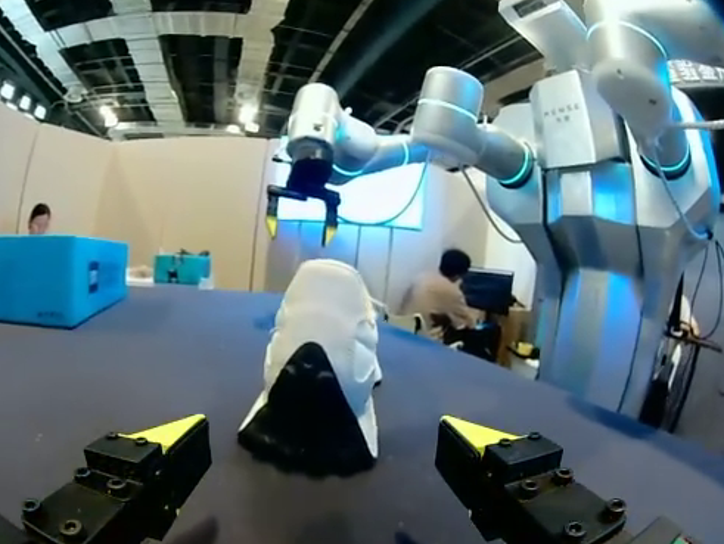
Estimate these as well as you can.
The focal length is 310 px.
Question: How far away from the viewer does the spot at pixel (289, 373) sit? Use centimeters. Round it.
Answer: 15 centimeters

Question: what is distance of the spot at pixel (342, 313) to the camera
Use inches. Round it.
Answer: 7 inches

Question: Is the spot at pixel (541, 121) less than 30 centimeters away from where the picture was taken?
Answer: No

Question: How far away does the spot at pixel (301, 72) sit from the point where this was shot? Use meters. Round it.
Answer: 4.11 meters

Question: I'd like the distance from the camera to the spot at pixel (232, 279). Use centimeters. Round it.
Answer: 227 centimeters

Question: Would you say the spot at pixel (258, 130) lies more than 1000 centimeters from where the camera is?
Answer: No

